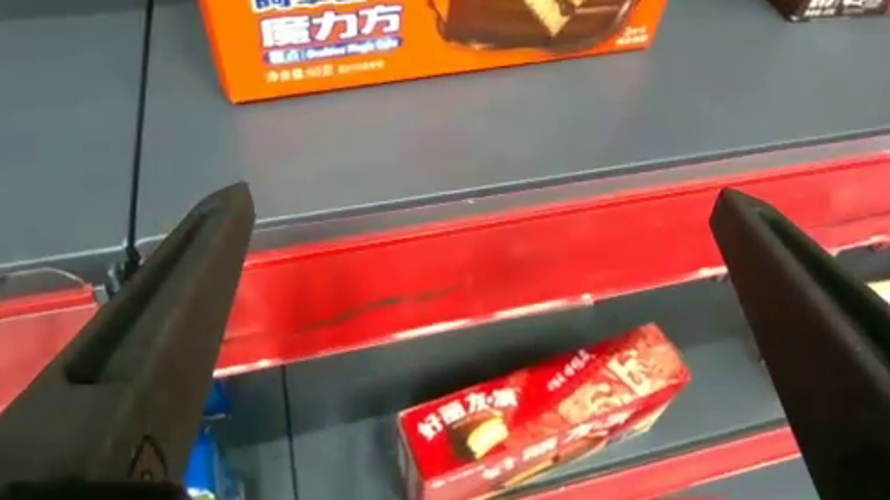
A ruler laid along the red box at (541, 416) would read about 9.4in.
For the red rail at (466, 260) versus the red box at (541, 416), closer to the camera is the red rail.
